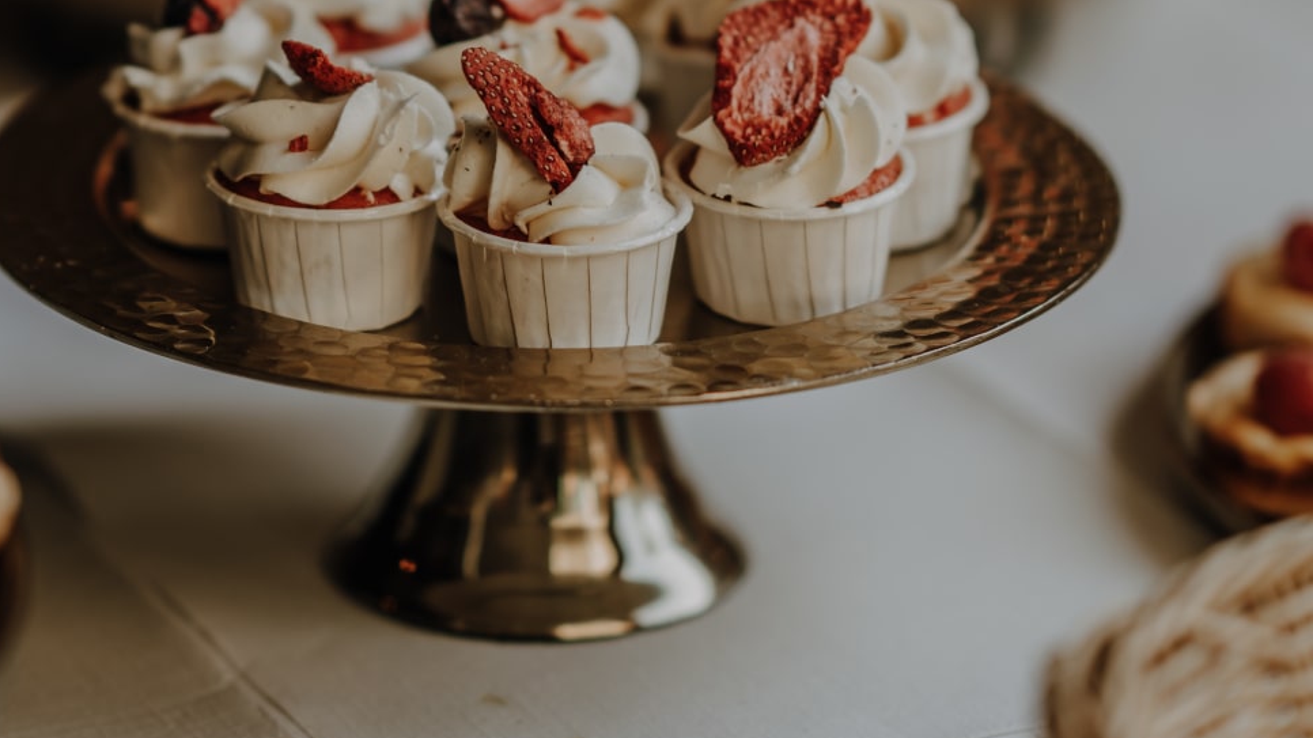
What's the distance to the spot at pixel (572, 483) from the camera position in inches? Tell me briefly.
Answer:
Somewhere near 33.9 inches.
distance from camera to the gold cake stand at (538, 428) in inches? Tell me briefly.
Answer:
Approximately 33.7 inches.
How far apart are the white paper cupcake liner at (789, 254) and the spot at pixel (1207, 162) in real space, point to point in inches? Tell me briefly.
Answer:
Around 15.2 inches, point to point.
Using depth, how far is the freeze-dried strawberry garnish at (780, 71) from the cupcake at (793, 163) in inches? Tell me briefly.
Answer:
0.8 inches
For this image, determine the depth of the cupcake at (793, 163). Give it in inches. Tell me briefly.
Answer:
It's about 31.1 inches away.
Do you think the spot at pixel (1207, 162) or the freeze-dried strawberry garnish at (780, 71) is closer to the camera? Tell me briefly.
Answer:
The freeze-dried strawberry garnish at (780, 71) is the nearer one.
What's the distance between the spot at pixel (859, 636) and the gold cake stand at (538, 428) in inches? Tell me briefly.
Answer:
~3.3 inches
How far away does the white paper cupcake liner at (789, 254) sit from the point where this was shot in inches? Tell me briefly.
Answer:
31.0 inches from the camera.
